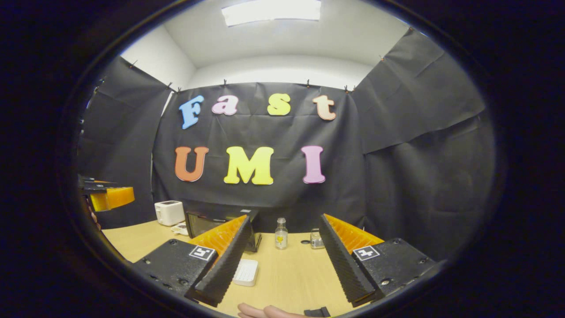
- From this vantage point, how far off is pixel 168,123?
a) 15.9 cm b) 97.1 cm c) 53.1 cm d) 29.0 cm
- b
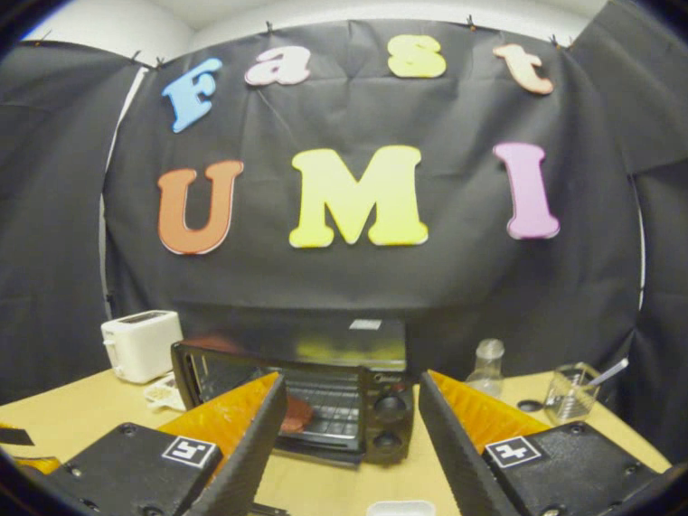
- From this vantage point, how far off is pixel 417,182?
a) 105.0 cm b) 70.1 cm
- b
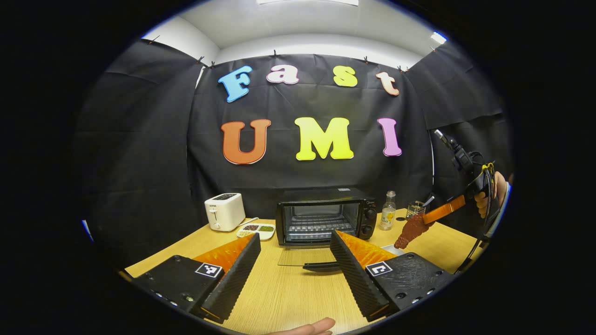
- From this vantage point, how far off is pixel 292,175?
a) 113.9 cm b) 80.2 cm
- b
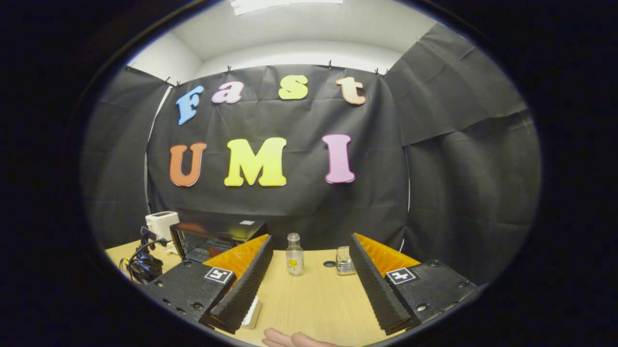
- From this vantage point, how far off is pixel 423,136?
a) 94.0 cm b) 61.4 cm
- b
